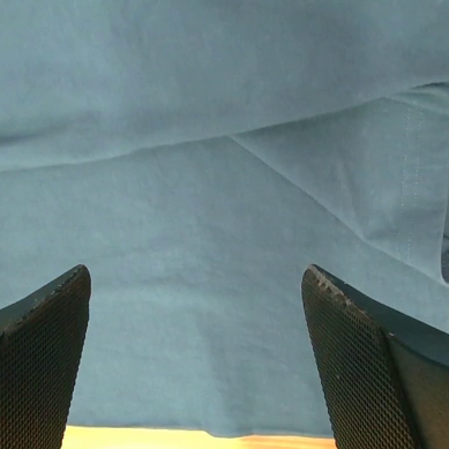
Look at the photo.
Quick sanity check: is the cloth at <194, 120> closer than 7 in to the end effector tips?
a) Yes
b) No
a
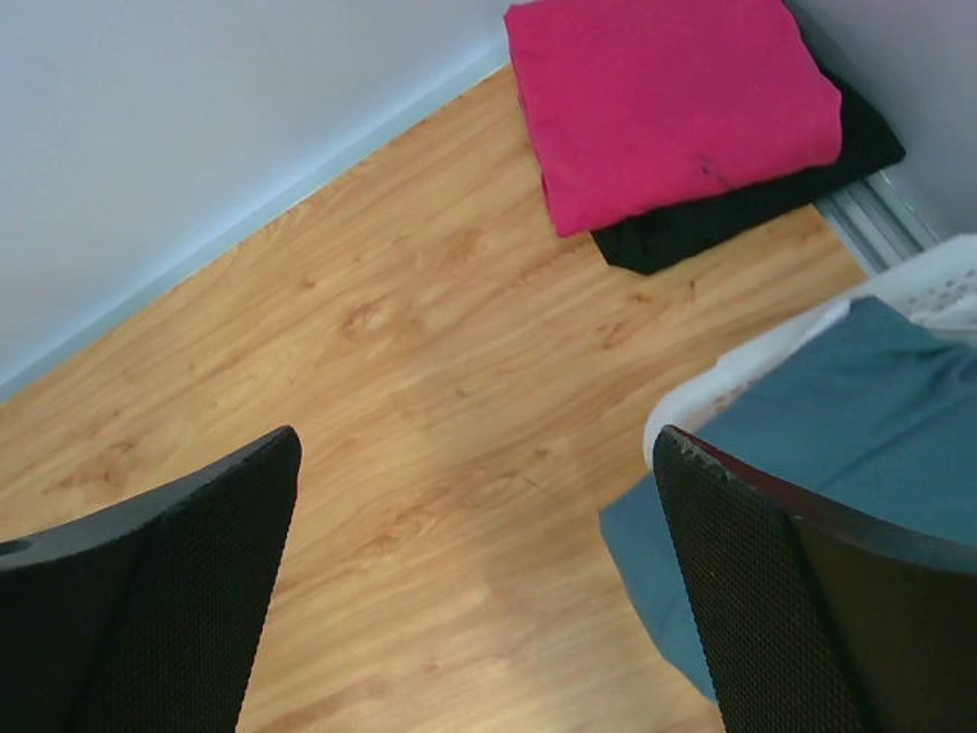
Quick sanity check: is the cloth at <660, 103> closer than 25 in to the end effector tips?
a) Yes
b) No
a
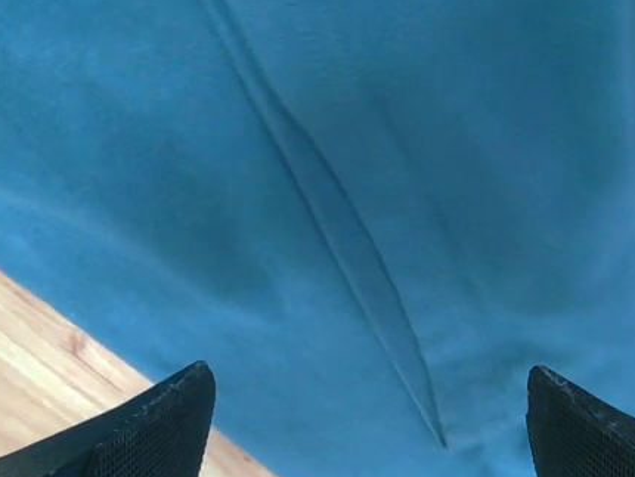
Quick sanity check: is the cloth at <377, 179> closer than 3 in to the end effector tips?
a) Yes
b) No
a
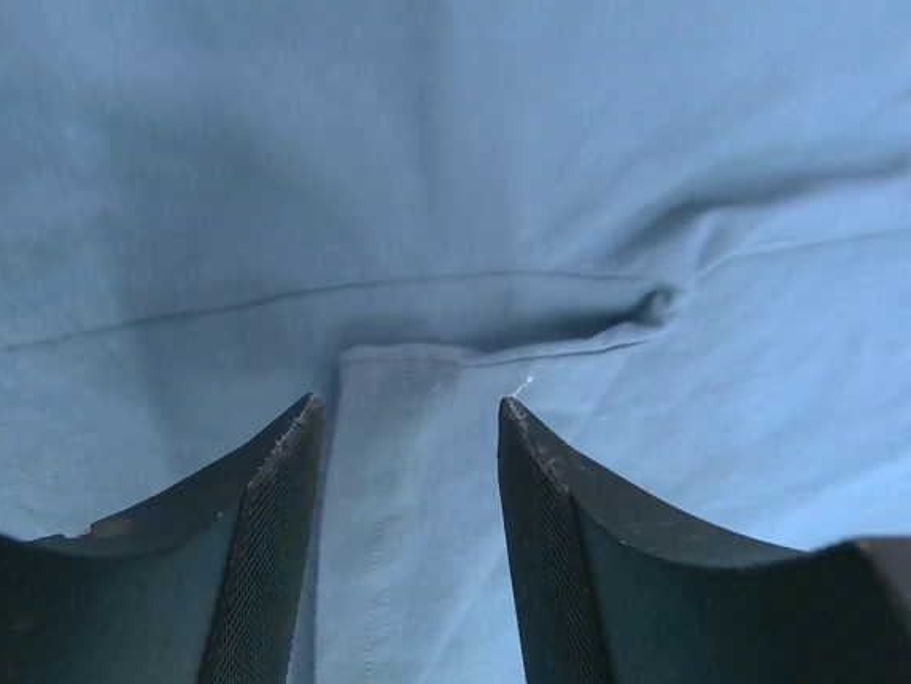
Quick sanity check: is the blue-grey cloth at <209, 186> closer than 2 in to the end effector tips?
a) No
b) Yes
a
